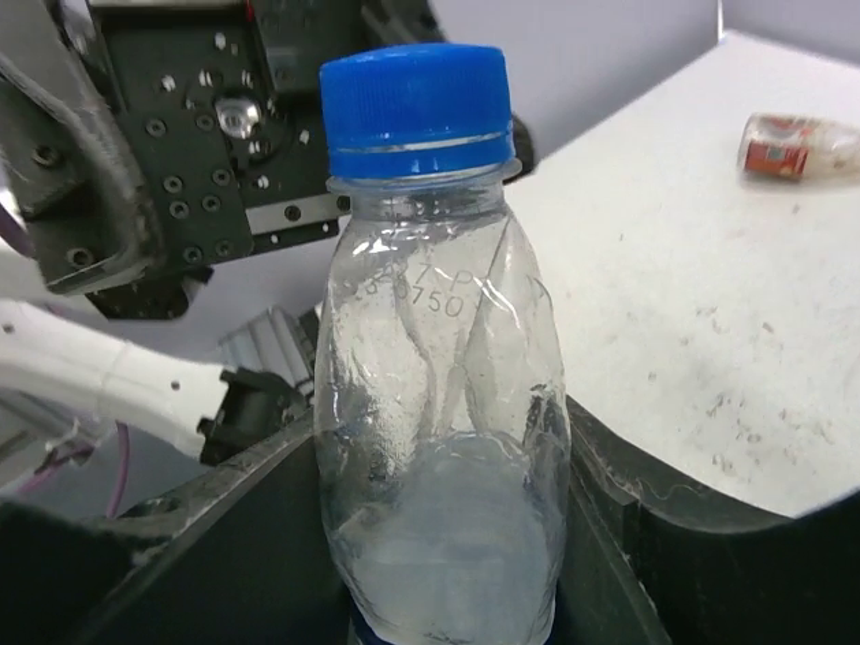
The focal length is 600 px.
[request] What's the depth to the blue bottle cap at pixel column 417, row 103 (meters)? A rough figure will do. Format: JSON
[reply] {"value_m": 0.08}
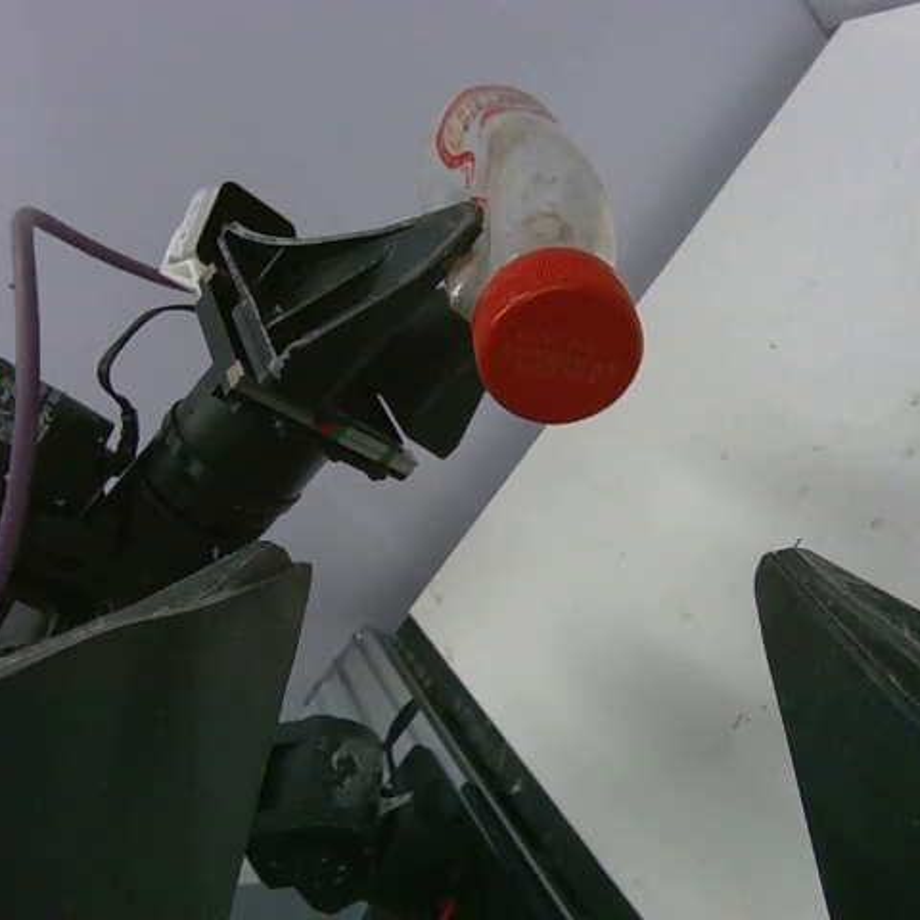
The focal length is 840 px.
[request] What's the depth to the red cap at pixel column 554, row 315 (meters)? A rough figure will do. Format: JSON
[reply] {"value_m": 0.19}
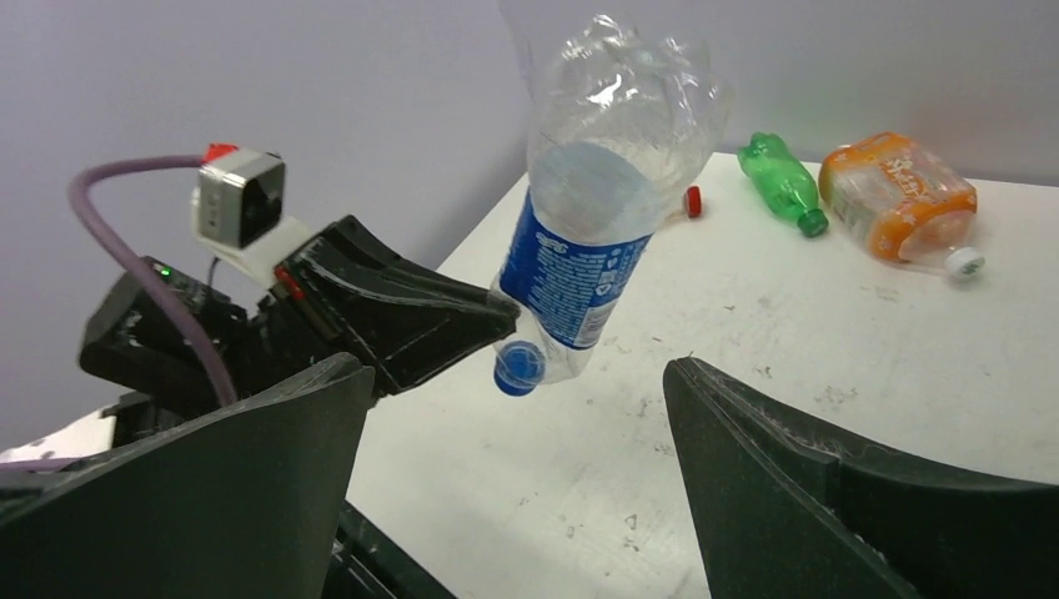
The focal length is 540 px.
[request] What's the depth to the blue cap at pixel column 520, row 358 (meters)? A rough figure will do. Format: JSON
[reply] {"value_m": 0.31}
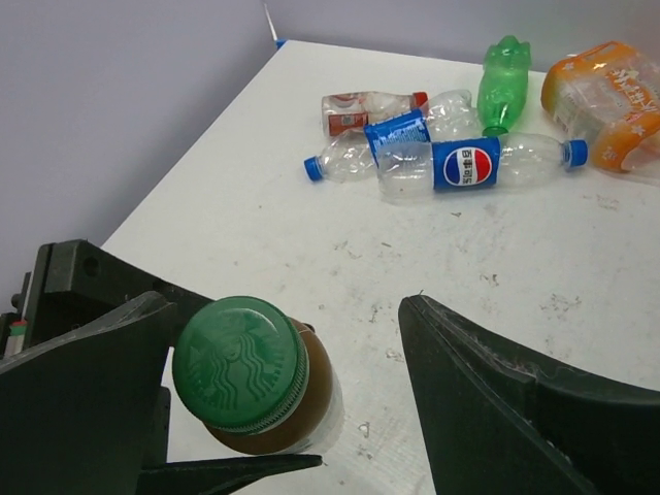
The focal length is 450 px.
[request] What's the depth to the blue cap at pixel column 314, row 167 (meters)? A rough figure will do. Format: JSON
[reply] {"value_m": 0.61}
